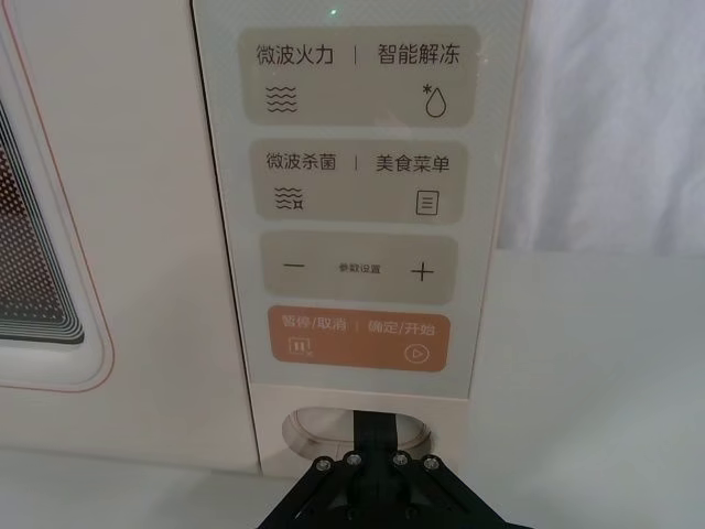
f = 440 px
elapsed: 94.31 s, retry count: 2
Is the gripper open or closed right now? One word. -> Closed
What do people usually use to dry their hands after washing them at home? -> A hand towel
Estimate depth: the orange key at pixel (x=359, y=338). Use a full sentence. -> Looking through the camera, the orange key at pixel (x=359, y=338) is about 14.2 cm away.
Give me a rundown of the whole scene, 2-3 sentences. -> A light-colored microwave fills most of the view, with a control panel of beige touch pads and one orange pad, all labeled in Chinese. Part of the door window shows on the left, and a black gripper reaches in from the bottom in front of an oval opening below the panel. The microwave sits on a white surface with pale fabric behind it on the right.
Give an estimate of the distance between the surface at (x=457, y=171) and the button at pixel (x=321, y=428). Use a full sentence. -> The distance of the surface at (x=457, y=171) from the button at pixel (x=321, y=428) is about 10.8 cm.
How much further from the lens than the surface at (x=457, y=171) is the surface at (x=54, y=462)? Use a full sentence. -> With the surface at (x=457, y=171) set to zero depth, the surface at (x=54, y=462) sits at 8.6 cm.
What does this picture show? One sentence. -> It shows a black gripper in front of the control panel of a cream microwave with Chinese labels.
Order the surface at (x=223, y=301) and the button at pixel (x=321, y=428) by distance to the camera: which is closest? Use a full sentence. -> When the surface at (x=223, y=301) and the button at pixel (x=321, y=428) are compared by distance to the camera, the closer is the surface at (x=223, y=301).
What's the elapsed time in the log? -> The elapsed time is 94.31 s.
